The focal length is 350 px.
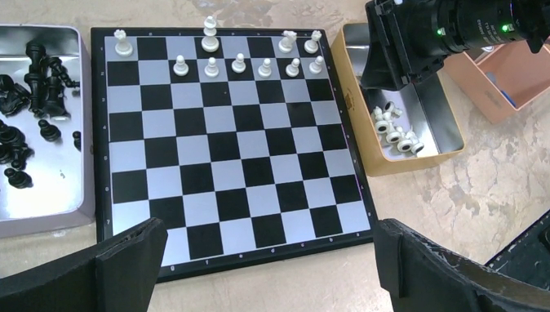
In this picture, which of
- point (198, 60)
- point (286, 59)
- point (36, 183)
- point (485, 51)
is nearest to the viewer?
point (36, 183)

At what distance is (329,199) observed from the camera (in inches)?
14.92

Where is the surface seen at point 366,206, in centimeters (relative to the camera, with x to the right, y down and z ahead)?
(10.2, 5.6, 38.5)

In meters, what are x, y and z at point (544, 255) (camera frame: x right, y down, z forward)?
(0.345, 0.127, 0.424)

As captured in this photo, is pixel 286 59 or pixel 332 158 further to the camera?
pixel 286 59

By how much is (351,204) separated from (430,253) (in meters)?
0.286

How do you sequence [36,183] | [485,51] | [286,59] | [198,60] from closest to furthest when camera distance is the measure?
[36,183] < [198,60] < [286,59] < [485,51]

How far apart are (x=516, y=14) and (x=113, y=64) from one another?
0.383 metres

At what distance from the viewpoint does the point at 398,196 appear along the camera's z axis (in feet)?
1.366

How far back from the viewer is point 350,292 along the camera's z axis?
36.1 centimetres

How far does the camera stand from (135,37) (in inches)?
15.94

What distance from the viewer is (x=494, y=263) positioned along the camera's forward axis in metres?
0.406

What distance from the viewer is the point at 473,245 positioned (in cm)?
41.3

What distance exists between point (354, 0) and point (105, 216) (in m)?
0.447

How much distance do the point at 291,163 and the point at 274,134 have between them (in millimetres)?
39

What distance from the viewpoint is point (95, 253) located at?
9.9 centimetres

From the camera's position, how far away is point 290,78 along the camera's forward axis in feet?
1.404

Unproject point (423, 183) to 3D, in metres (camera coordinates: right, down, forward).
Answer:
(0.188, 0.034, 0.431)

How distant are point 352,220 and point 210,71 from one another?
8.99 inches

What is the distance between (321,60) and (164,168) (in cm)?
22.0

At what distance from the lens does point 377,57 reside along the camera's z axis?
40.8 centimetres

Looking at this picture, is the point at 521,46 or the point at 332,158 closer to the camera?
the point at 332,158

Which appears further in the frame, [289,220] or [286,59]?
[286,59]
